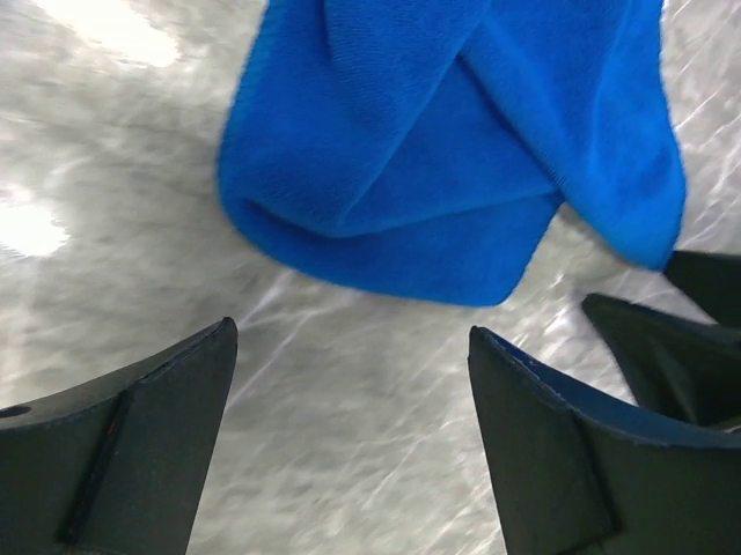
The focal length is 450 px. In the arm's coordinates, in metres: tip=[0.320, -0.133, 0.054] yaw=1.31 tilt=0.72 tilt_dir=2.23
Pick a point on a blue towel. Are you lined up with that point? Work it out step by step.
Blue towel: at (410, 139)
Where the gripper would land if it went straight down: (305, 292)
Error right in the picture ≈ 0.043 m
Error up in the picture ≈ 0.060 m
Picture right, in the arm's axes = (cos(yaw), sin(yaw)) = (cos(1.31), sin(1.31)) = (0.258, 0.966)
Picture up, in the arm's axes = (-sin(yaw), cos(yaw)) = (-0.966, 0.258)
Move = error right × picture right + error up × picture up = 0.043 × (0.258, 0.966) + 0.060 × (-0.966, 0.258) = (-0.047, 0.057) m
New position = tip + move = (0.320, -0.133) + (-0.047, 0.057) = (0.273, -0.076) m
Length of the move = √((-0.047)² + 0.057²) = 0.074 m
Lined up (within 0.02 m)? 0.074 ≥ 0.02, so no
